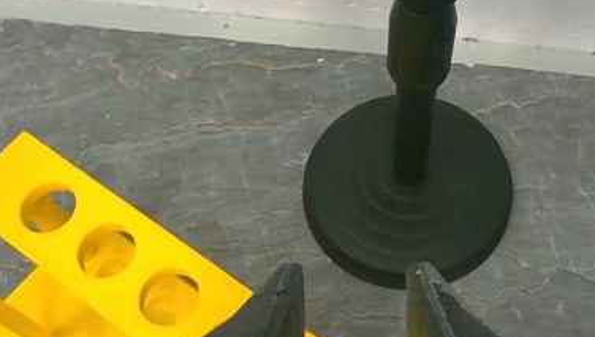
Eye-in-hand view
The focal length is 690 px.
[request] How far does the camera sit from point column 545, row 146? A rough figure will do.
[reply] 37 cm
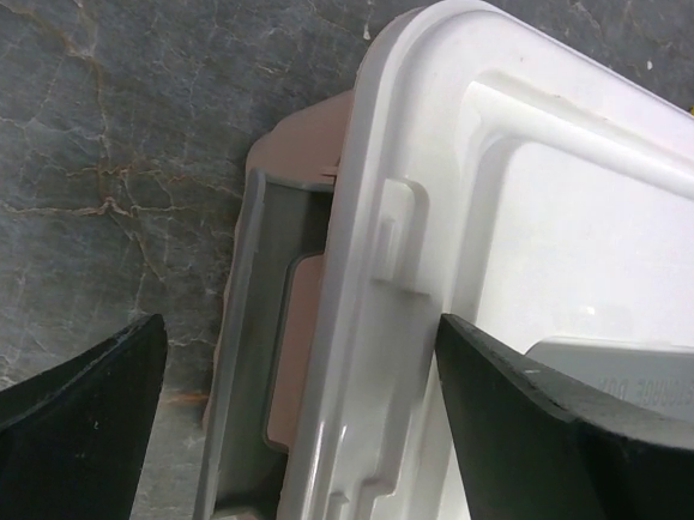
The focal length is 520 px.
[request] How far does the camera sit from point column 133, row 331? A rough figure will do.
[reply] 12 cm
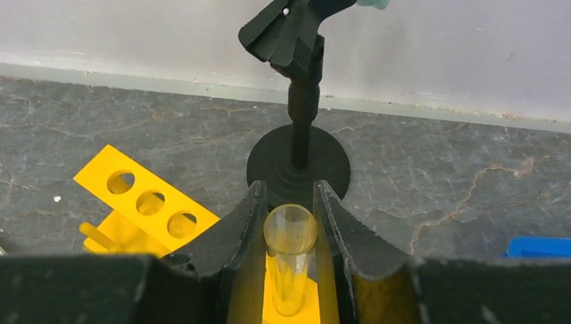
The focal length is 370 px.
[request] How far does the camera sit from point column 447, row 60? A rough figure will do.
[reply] 40 cm
